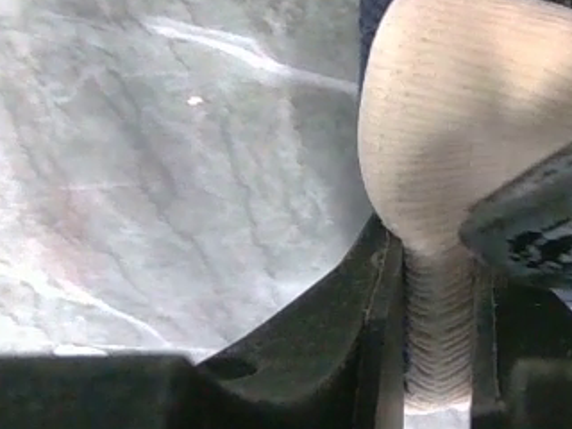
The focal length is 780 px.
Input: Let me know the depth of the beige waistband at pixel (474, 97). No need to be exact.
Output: 11 cm
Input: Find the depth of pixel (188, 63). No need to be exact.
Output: 14 cm
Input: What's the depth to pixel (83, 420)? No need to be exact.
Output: 4 cm
